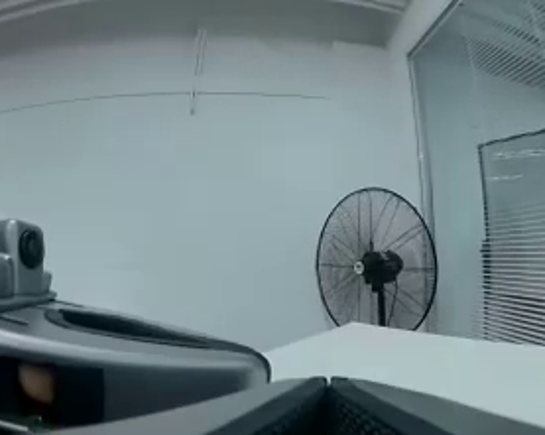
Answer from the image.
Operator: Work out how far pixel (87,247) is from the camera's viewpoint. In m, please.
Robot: Relative to the camera, pixel (87,247) sits at a depth of 1.757 meters.
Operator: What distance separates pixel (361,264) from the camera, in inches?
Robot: Pixel (361,264) sits 56.8 inches from the camera.
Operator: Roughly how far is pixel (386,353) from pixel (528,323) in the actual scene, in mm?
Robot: The straight-line distance between pixel (386,353) and pixel (528,323) is 965 millimeters.
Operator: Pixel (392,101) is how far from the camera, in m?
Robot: Relative to the camera, pixel (392,101) sits at a depth of 1.893 meters.
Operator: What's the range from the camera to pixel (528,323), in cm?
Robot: Pixel (528,323) lies at roughly 80.9 centimeters from the camera.
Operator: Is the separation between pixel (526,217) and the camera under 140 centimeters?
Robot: Yes
